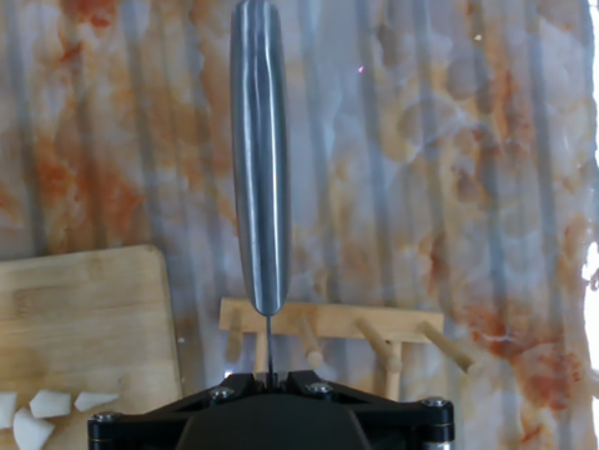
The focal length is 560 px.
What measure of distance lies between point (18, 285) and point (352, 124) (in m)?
0.256

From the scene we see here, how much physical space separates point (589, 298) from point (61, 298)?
37.8 centimetres

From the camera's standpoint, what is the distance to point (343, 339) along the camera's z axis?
412mm

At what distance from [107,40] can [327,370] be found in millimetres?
280

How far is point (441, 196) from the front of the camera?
412 mm

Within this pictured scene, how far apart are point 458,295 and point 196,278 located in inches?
7.53

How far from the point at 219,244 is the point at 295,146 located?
8.8cm

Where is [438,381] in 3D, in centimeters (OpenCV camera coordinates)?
(10.2, 11.5, 42.0)

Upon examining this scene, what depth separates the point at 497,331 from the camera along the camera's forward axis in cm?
42.1

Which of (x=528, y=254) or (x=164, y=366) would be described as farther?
(x=528, y=254)

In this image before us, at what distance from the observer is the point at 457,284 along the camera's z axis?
1.368 feet

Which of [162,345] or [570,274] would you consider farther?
[570,274]

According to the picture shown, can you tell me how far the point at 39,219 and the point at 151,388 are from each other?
142mm

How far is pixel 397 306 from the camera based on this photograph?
1.359 ft

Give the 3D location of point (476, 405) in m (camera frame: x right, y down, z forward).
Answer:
(0.131, 0.134, 0.423)

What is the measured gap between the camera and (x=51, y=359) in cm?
37.8

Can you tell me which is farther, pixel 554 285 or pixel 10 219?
pixel 554 285

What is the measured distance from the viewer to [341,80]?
402mm

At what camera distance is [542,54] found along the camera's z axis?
412mm

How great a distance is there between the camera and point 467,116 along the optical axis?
16.17 inches

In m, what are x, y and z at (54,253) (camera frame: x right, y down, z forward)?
(-0.173, 0.020, 0.391)
